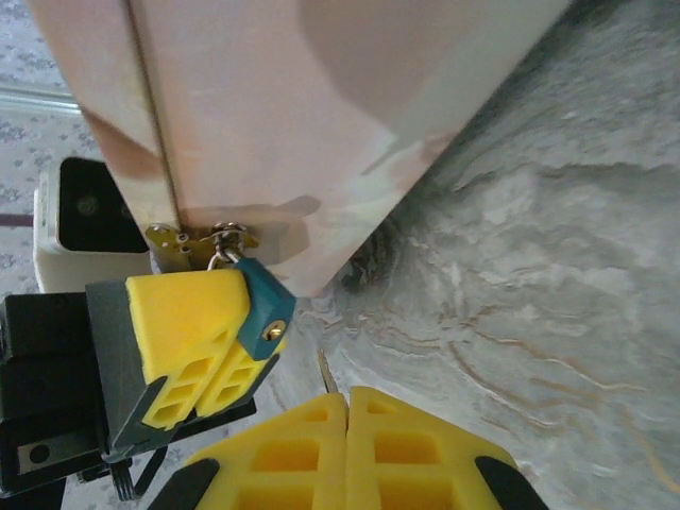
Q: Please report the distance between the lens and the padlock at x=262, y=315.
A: 0.126 meters
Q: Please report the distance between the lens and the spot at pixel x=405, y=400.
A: 0.193 meters
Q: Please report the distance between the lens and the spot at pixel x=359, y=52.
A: 0.078 meters
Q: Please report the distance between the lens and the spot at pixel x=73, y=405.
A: 0.153 meters
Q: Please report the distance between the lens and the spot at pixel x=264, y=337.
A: 0.129 meters
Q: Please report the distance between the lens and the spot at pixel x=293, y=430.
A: 0.073 meters
